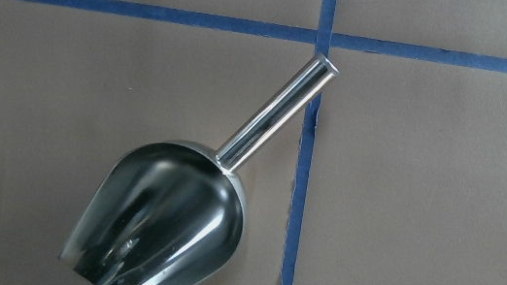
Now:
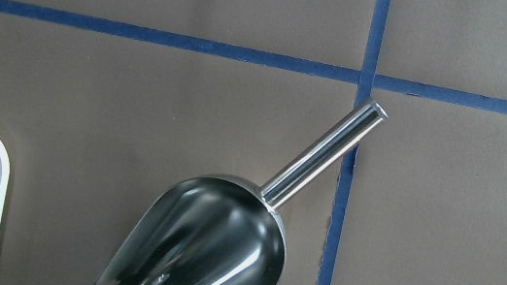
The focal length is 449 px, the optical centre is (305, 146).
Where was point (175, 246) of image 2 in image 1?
[137, 214]
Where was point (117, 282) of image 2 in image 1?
[81, 253]
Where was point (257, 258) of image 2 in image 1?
[220, 222]
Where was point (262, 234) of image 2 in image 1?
[224, 197]
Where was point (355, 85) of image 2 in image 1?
[312, 45]
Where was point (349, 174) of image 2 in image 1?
[310, 135]
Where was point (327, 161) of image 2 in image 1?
[280, 121]
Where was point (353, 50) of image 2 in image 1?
[308, 9]
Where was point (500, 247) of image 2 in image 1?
[467, 202]
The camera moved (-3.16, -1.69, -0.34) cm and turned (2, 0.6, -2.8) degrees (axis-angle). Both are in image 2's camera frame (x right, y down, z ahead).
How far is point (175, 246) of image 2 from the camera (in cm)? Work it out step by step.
In image 1: (137, 214)
Lens distortion: small
Corrected for the turn = (137, 214) rotated by (-2, -0.6, 2.8) degrees = (127, 222)
Disparity in x = 127 - 175 = -48 px
Pixels from centre = 127 - 305 = -178 px
Depth = (focal length · move right - pixels from centre · move ahead) / disparity = (449 · (-3.16) - (-178) · (-0.34)) / (-48) = (-1418.84 - 60.52) / (-48) = -1479.36 / (-48) = 30.8 cm
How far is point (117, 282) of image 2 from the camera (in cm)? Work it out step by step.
In image 1: (81, 253)
Lens distortion: small
Corrected for the turn = (81, 253) rotated by (-2, -0.6, 2.8) degrees = (68, 259)
Disparity in x = 68 - 117 = -49 px
Pixels from centre = 68 - 305 = -237 px
Depth = (focal length · move right - pixels from centre · move ahead) / disparity = (449 · (-3.16) - (-237) · (-0.34)) / (-49) = (-1418.84 - 80.58) / (-49) = -1499.42 / (-49) = 30.6 cm
